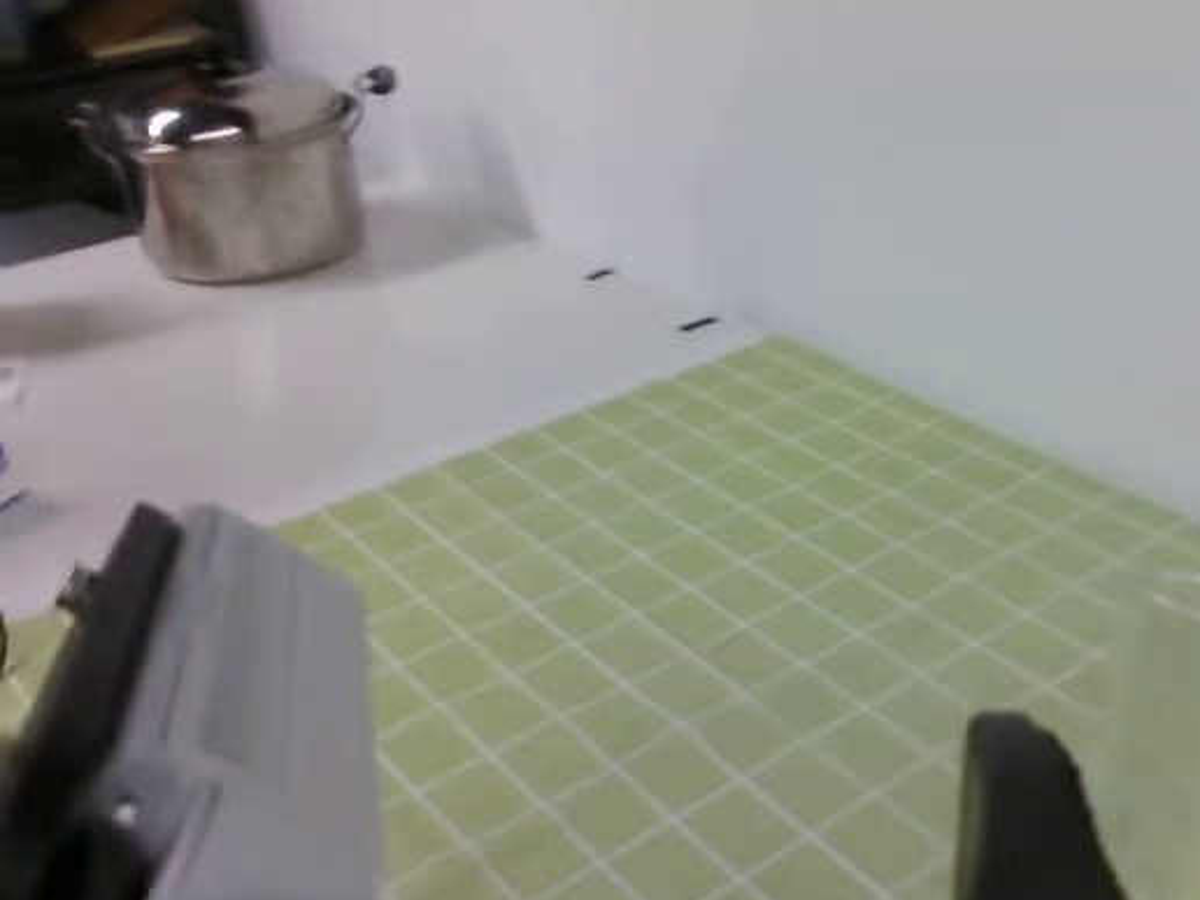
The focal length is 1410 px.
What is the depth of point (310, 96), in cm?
125.0
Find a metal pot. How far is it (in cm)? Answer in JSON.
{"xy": [245, 194], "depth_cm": 119.9}
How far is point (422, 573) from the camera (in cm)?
80.5
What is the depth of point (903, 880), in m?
0.589
